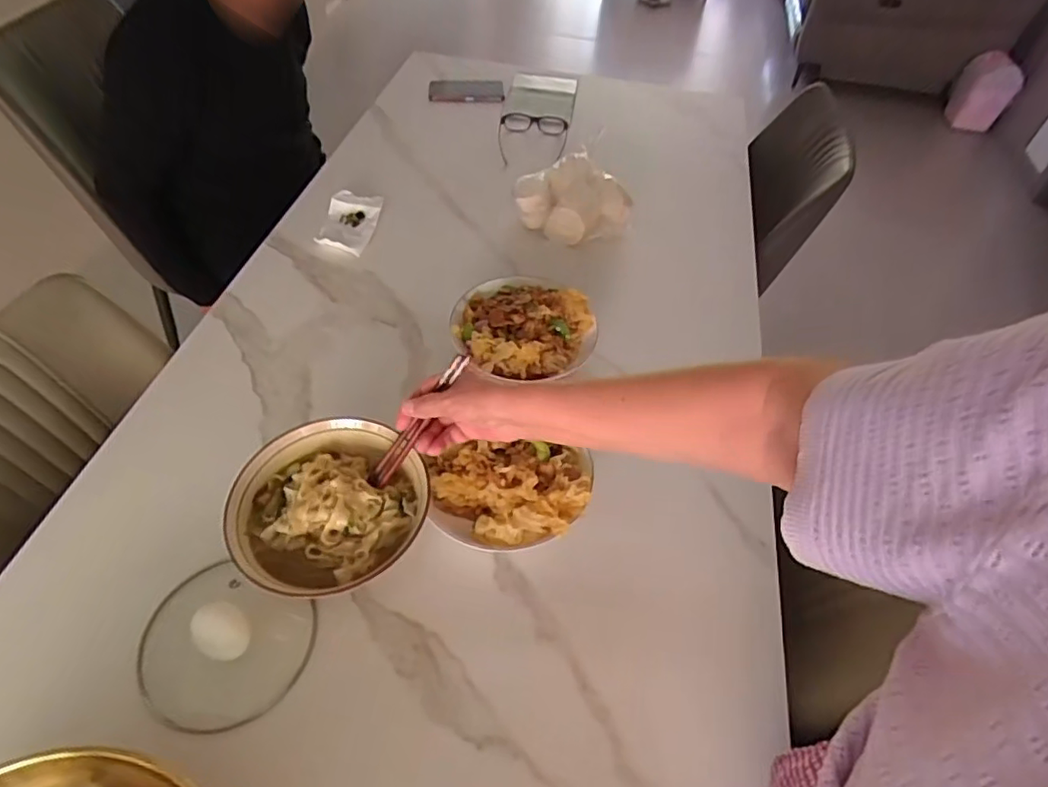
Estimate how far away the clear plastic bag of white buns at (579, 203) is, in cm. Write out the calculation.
Edge pixels: (524, 226), (618, 181)
Real size ≈ 17.4 cm
Size in pixels = √((618 − 524)² + (226 − 181)²) = 104 px
Focal length ≈ 590 px
Depth = focal length × real size ÷ size in pixels = 590 × 17.4 ÷ 104 = 98.7 cm
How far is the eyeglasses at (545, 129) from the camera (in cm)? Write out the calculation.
Edge pixels: (497, 139), (567, 139)
Real size ≈ 14.2 cm
Size in pixels = 567 − 497 = 70 px
Depth = focal length × real size ÷ size in pixels = 590 × 14.2 ÷ 70 = 119.7 cm
